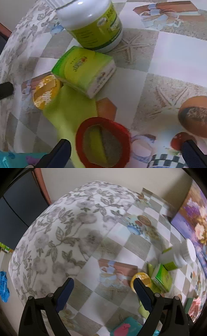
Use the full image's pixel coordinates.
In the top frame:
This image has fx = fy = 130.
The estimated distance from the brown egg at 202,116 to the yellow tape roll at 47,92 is 180 mm.
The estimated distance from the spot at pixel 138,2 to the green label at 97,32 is 113 mm.
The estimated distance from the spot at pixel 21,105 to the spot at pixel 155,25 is 254 mm.
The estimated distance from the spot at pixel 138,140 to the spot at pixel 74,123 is 73 mm.
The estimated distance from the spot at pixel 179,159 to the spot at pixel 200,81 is 80 mm.
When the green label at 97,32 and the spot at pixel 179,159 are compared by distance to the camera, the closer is the spot at pixel 179,159.
